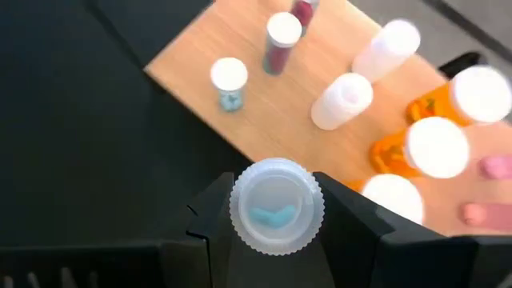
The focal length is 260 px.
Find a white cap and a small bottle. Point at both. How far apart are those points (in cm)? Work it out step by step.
White cap: pixel (481, 86), depth ≈ 19.7 cm
Small bottle: pixel (394, 46), depth ≈ 20.7 cm
Difference in the image plane ≈ 7.1 cm
Depth difference = 20.7 − 19.7 = 1.0 cm
Straight-line distance = √(difference in the image plane² + depth difference²) = √(7.1² + 1.0²) = 7.2 cm
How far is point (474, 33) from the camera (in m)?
1.309
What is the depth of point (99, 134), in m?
0.283
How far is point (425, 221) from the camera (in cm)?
24.3
